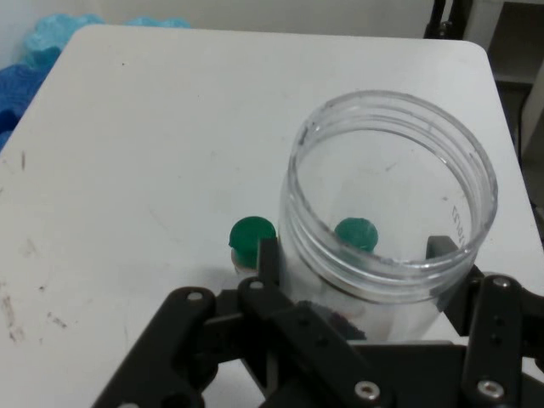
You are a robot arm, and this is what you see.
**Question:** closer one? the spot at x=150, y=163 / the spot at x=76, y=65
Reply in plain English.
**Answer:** Out of the spot at x=150, y=163 and the spot at x=76, y=65, closest to the camera is the spot at x=150, y=163.

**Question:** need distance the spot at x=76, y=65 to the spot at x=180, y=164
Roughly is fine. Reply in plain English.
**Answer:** The real-world distance between the spot at x=76, y=65 and the spot at x=180, y=164 is approximately 25 cm.

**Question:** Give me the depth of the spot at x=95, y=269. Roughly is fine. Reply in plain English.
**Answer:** The camera sees the spot at x=95, y=269 at a depth of 50 cm.

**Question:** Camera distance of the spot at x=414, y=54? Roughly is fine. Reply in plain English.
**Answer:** As far as I can tell, the spot at x=414, y=54 is 70 cm from the camera.

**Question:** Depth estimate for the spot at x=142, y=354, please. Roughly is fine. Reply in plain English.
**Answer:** The distance from the camera to the spot at x=142, y=354 is 11 cm.

